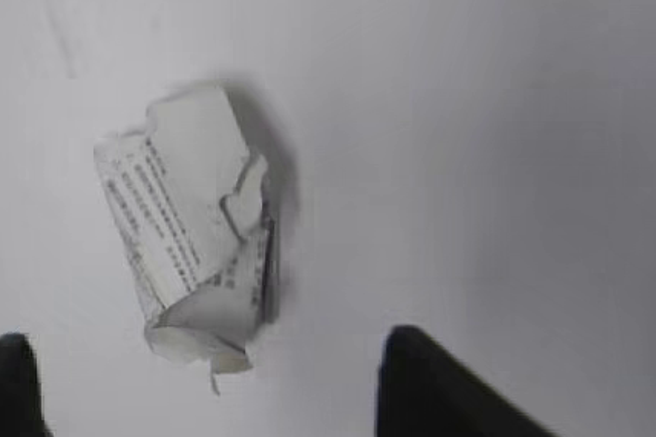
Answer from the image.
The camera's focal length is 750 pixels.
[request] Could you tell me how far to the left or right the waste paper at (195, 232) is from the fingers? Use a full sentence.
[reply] Centering the tool tip on the waste paper at (195, 232) calls for a sideways translation of 0.3 centimetres left.
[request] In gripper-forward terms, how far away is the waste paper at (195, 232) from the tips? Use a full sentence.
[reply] Moving straight along its axis, the tool tip reaches the level of the waste paper at (195, 232) after 10.2 centimetres.
